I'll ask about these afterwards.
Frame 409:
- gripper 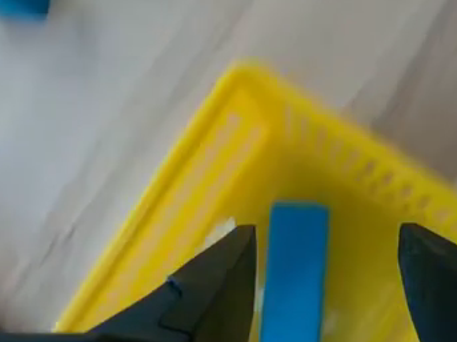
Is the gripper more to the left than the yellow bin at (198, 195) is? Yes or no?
No.
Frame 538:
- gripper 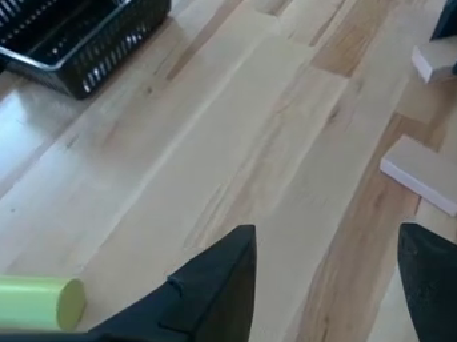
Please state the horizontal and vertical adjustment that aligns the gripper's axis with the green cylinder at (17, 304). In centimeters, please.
Left: 16.5 cm / down: 9.6 cm.
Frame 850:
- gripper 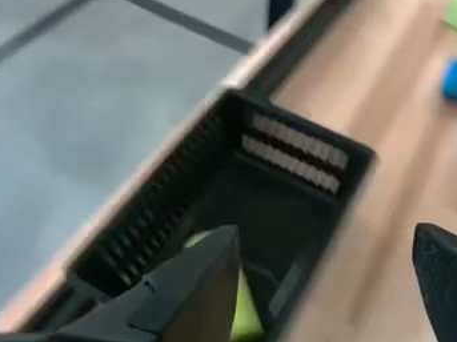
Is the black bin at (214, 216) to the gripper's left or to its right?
Left.
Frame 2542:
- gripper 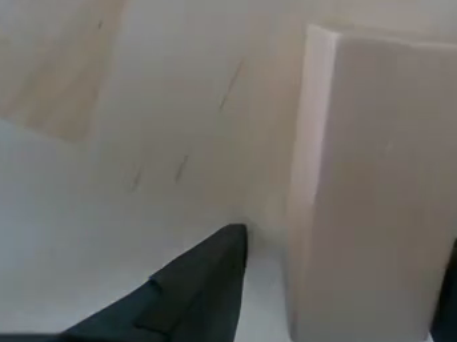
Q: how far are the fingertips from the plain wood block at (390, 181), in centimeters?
Approximately 3.8 cm.
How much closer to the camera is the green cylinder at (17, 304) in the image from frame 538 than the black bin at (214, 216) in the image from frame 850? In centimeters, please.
5.7 cm.
